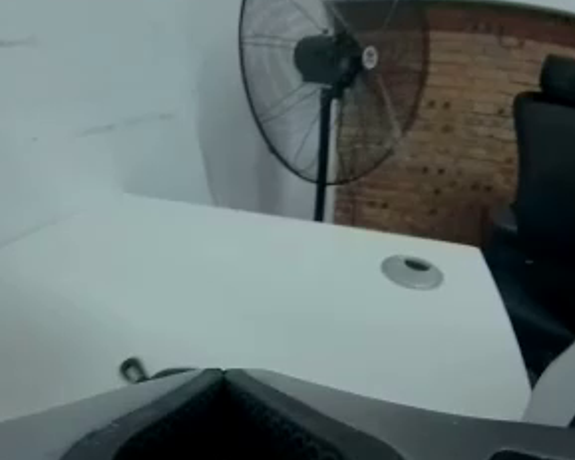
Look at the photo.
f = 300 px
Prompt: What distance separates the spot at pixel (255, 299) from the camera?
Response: 27.5 centimeters

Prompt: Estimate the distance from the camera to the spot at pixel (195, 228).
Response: 40.7 centimeters

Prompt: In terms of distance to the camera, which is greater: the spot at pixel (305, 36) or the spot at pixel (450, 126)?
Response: The spot at pixel (450, 126)

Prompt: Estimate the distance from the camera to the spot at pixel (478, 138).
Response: 147.7 centimeters

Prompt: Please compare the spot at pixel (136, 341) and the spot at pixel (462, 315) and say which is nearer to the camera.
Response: The spot at pixel (136, 341)

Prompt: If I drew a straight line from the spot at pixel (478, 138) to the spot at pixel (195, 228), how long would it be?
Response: 163.0 centimeters

